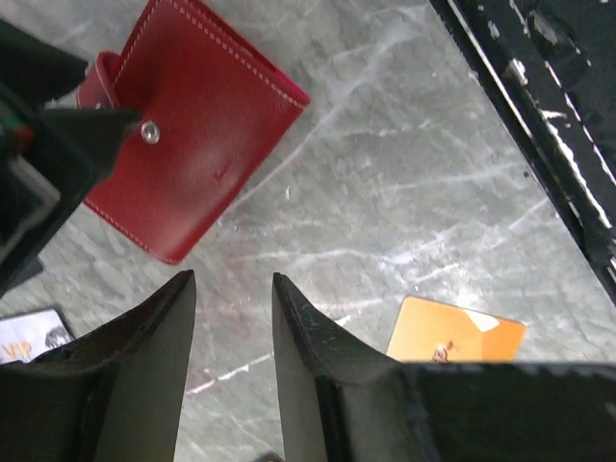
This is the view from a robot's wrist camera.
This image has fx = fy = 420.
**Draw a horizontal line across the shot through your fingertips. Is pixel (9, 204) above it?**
yes

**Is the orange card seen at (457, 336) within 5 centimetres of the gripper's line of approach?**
no

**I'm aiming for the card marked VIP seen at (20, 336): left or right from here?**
left

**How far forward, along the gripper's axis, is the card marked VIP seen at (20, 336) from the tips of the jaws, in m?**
roughly 0.041 metres

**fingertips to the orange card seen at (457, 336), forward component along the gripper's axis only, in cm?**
roughly 0.6 centimetres

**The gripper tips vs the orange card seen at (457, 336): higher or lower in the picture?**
higher

